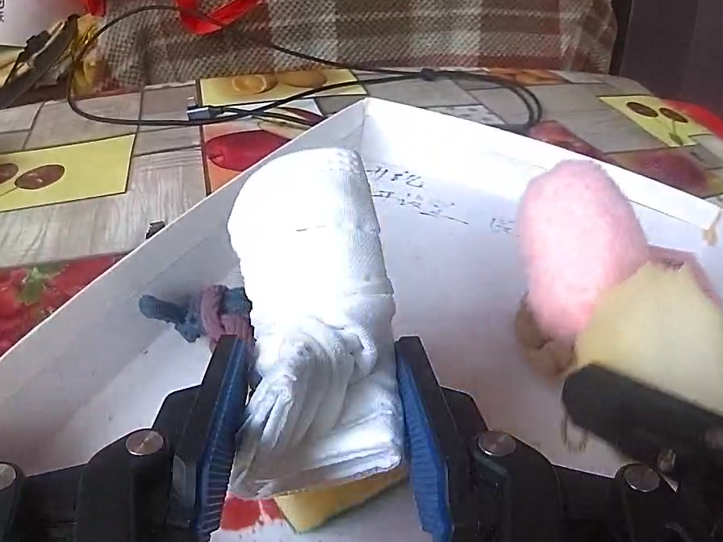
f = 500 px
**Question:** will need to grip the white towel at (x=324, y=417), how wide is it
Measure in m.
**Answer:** about 0.031 metres

